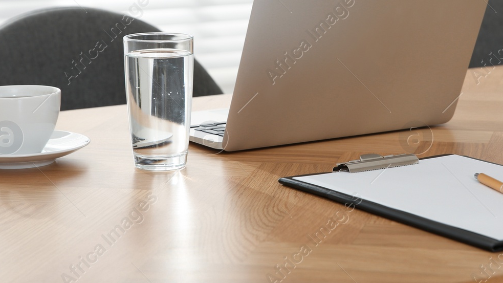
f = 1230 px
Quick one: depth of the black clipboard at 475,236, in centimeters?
approx. 102.3 cm
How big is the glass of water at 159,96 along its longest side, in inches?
approx. 5.4 in
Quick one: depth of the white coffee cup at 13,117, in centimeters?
approx. 124.5 cm
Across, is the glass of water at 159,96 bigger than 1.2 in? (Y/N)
Y
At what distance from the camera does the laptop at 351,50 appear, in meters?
approx. 1.326 m
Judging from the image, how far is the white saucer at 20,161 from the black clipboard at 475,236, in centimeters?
approx. 49.2 cm
